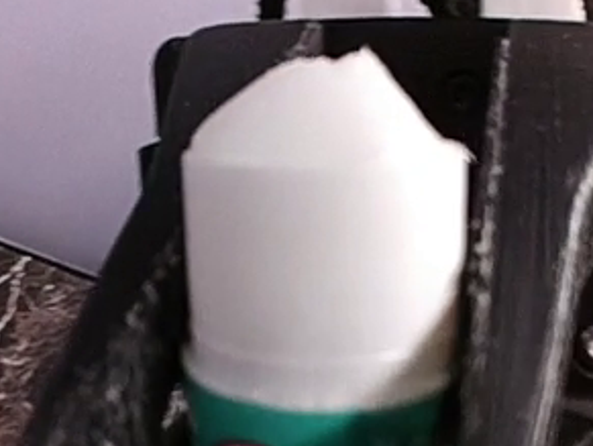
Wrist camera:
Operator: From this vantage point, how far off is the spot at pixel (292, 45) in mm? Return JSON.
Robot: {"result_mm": 98}
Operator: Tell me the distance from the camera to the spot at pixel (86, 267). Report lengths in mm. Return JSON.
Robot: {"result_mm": 746}
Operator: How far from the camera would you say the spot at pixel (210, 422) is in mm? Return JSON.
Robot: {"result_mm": 48}
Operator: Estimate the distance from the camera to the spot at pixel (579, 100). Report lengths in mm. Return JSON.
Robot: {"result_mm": 72}
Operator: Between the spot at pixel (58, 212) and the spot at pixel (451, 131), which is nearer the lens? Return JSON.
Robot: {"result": "spot at pixel (451, 131)"}
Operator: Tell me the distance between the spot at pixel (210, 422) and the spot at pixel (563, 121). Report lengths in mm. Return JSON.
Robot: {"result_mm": 47}
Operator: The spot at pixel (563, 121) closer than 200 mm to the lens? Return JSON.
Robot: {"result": true}
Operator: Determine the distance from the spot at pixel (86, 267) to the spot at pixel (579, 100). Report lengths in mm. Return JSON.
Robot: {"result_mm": 725}
